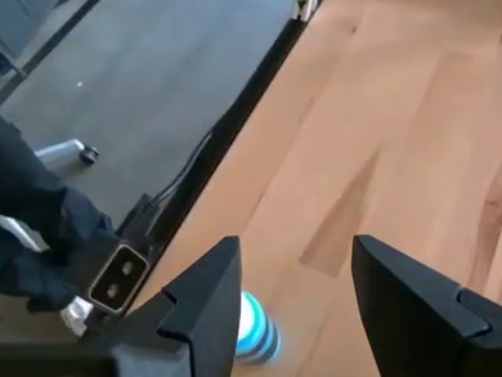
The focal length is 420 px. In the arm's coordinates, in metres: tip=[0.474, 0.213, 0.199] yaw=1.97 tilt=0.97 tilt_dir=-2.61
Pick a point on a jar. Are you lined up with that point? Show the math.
Jar: pixel (255, 331)
Going straight down, the gripper lands at: (338, 376)
Gap right in the picture ≈ -0.039 m
Gap up in the picture ≈ 0.012 m
Picture right, in the arm's axes = (cos(yaw), sin(yaw)) = (cos(1.97), sin(1.97)) = (-0.389, 0.921)
Picture up, in the arm's axes = (-sin(yaw), cos(yaw)) = (-0.921, -0.389)
Move = gap right · picture right + gap up · picture up = -0.039 · (-0.389, 0.921) + 0.012 · (-0.921, -0.389) = (0.004, -0.041) m
New position = tip + move = (0.474, 0.213) + (0.004, -0.041) = (0.478, 0.172) m
Distance to move = √(0.004² + (-0.041)²) = 0.041 m
Lined up (within 0.02 m)? 0.041 ≥ 0.02, so no
